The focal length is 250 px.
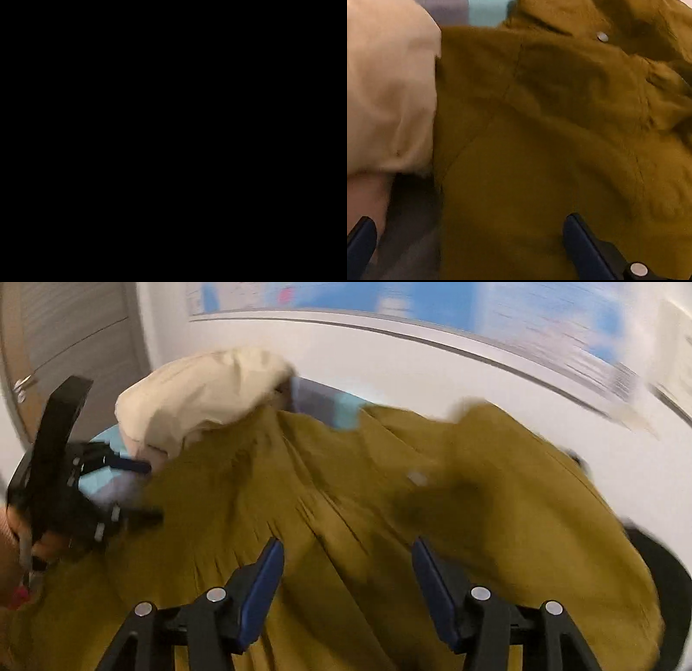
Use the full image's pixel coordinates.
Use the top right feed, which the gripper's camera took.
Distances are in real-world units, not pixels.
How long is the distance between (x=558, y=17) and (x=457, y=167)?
0.744ft

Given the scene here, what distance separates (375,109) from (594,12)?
0.291 meters

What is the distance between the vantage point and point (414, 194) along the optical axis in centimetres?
13.9

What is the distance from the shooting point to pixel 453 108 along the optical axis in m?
0.146

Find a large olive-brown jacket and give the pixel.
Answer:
(570, 154)

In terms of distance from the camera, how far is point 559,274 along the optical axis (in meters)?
0.103

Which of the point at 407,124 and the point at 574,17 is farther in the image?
the point at 574,17

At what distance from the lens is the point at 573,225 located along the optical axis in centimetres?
10.4

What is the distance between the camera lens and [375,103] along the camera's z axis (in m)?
0.105

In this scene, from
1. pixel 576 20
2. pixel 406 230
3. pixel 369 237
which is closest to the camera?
pixel 369 237

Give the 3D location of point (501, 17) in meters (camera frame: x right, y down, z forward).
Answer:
(-0.016, -0.149, 0.279)

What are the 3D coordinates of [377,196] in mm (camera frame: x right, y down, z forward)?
(-70, 29, 109)

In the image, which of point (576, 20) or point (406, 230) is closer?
point (406, 230)

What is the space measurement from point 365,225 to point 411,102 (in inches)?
2.49

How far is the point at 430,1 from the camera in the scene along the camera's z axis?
0.251m

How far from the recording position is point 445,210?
0.394 ft

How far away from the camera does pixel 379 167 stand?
0.355 ft

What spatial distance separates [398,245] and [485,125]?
0.283 ft
